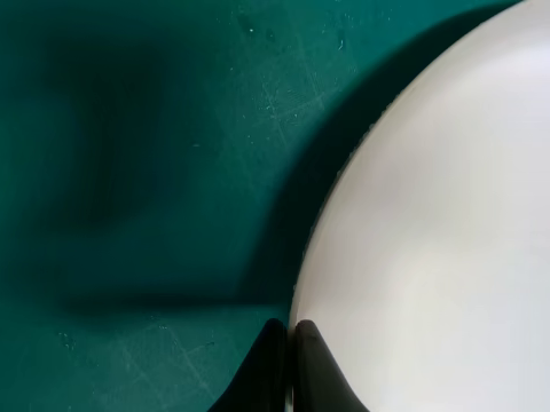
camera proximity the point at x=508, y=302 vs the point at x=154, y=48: The point at x=154, y=48
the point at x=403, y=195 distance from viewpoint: 10 cm
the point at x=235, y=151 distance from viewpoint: 10 cm
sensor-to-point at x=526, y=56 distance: 10 cm
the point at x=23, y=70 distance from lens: 8 cm
